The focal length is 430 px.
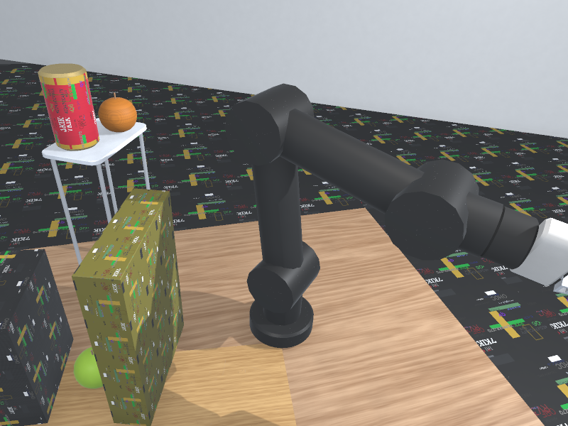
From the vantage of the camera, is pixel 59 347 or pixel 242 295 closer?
pixel 59 347

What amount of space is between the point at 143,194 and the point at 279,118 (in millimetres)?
234

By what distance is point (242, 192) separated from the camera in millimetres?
2411

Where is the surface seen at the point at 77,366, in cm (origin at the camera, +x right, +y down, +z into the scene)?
(-31.9, 23.6, 66.5)

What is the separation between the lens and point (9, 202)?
7.236 feet

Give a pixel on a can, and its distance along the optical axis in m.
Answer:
[69,106], 0.648 m

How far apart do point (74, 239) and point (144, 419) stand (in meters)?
0.345

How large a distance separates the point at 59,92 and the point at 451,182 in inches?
22.05

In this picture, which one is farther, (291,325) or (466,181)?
(291,325)

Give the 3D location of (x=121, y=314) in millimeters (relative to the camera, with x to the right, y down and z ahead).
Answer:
(-194, 121, 514)

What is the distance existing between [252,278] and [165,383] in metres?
0.220

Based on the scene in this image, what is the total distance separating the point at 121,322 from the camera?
522mm

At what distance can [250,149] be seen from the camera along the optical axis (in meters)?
0.601

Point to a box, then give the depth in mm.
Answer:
[30, 338], 592 mm

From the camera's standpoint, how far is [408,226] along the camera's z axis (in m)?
0.509

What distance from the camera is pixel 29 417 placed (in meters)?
0.625

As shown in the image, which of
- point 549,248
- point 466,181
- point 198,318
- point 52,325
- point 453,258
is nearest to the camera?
point 549,248

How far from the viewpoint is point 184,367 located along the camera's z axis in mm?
732

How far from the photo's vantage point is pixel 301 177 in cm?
260.1
